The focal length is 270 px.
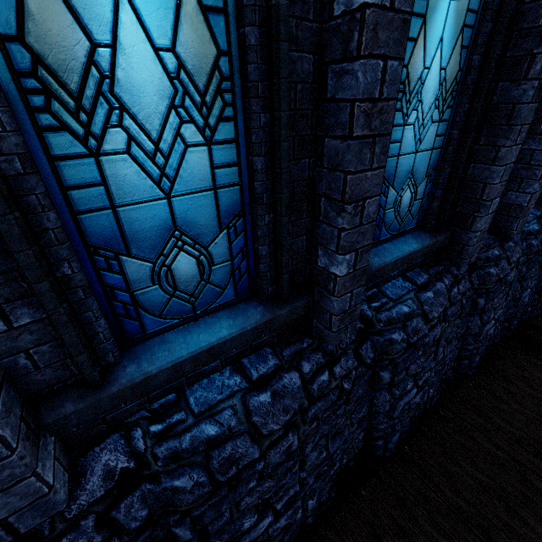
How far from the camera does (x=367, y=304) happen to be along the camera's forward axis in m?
3.86

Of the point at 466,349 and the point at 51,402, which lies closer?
the point at 51,402

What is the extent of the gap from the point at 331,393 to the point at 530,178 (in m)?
5.38

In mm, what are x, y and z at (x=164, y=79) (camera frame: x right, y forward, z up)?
(-640, 1631, 1154)

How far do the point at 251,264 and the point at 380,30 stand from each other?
1931 millimetres

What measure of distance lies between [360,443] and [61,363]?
14.4 ft

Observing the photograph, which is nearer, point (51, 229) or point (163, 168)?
point (51, 229)

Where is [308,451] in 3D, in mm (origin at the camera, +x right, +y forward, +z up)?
(457, 3287, -2193)

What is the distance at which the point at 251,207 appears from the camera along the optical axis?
7.68 ft

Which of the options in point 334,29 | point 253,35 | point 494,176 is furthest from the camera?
point 494,176

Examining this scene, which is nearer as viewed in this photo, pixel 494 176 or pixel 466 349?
pixel 494 176

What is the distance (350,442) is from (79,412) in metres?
3.74

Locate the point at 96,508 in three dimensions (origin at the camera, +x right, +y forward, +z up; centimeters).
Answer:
(-140, 216, -190)

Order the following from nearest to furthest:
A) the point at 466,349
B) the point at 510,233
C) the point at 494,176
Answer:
the point at 494,176 → the point at 510,233 → the point at 466,349

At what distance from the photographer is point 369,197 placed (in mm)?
2379

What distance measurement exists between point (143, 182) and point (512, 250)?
6.84m

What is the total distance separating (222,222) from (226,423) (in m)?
1.89

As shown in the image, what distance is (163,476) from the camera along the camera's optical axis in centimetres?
234

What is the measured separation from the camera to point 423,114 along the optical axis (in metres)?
3.11

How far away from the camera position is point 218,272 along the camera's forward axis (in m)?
2.42

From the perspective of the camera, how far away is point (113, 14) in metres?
1.40

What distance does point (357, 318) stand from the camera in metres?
3.17

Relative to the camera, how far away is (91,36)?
1.39 metres
